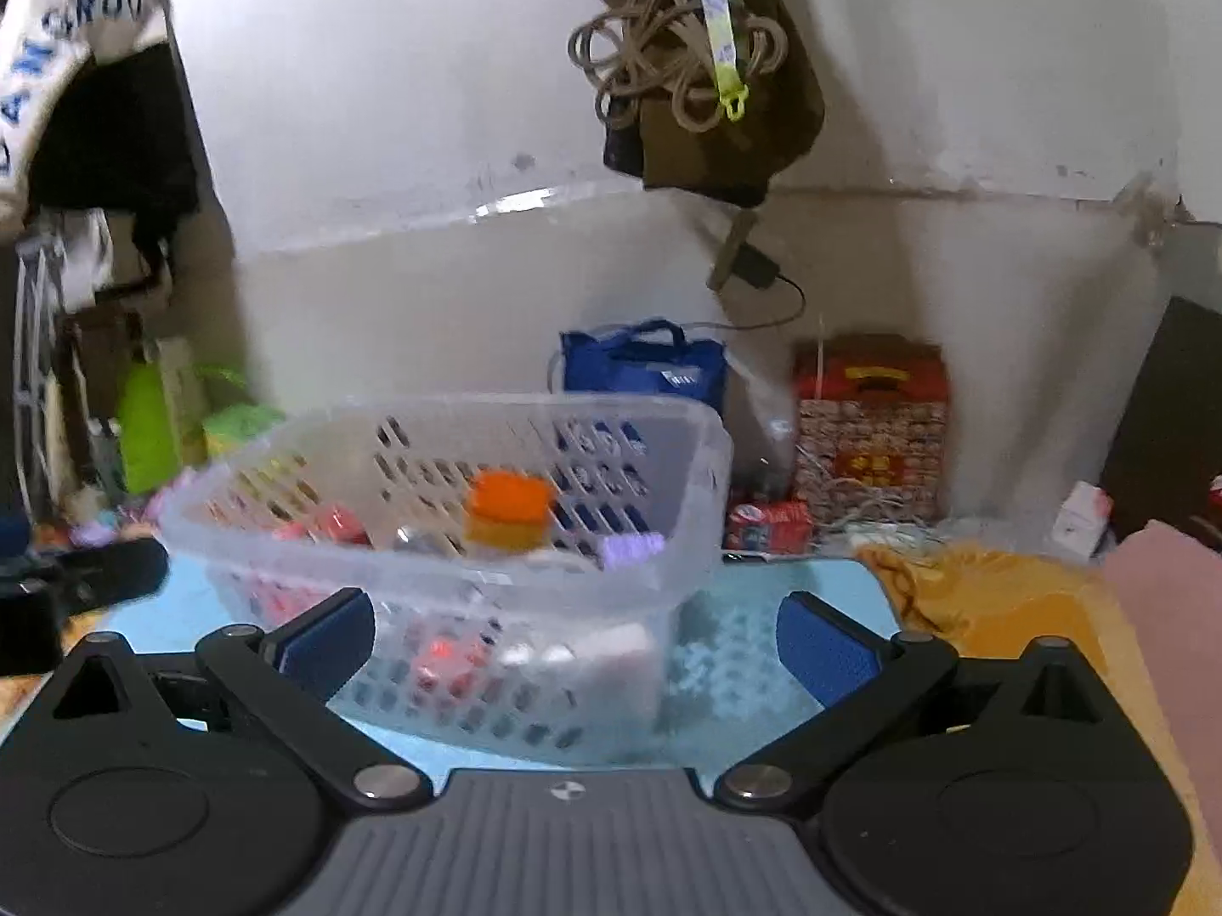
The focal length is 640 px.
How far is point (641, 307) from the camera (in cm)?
98.7
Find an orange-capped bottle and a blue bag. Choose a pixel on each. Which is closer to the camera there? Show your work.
Orange-capped bottle: at (509, 516), depth ≈ 38.2 cm
Blue bag: at (645, 363), depth ≈ 94.4 cm
Depths: 38.2 < 94.4
Answer: orange-capped bottle
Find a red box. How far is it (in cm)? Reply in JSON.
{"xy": [870, 431], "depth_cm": 93.9}
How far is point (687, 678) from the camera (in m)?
0.326
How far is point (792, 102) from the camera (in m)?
0.636
